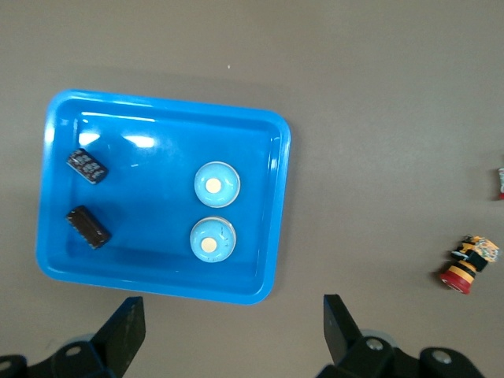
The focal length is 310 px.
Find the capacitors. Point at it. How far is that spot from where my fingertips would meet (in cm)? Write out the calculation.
Where the fingertips would meet: at (233, 301), depth ≈ 16.4 cm
Capacitors: at (87, 167), depth ≈ 41.0 cm
Ahead = object depth - fingertip depth = 41.0 - 16.4 = 24.6 cm
Right of the fingertips ≈ -21.4 cm
Down from the fingertips ≈ -9.1 cm
Straight-line distance = √(ahead² + right² + down²) = √(24.6² + (-21.4)² + (-9.1)²) = 33.9 cm
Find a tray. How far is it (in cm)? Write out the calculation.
Pixel: (157, 102)
Opposite edges: (41, 183), (282, 210)
Size in pixels = √((282 - 41)² + (210 - 183)²) = 243 px
True size ≈ 32.4 cm
Distance from the camera = focal length · true size / size in pixels = 310 · 32.4 / 243 = 41.3 cm
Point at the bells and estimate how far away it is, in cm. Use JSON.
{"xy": [216, 184], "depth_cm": 39.1}
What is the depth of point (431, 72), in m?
0.420
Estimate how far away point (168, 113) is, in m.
0.411
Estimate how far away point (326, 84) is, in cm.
42.5
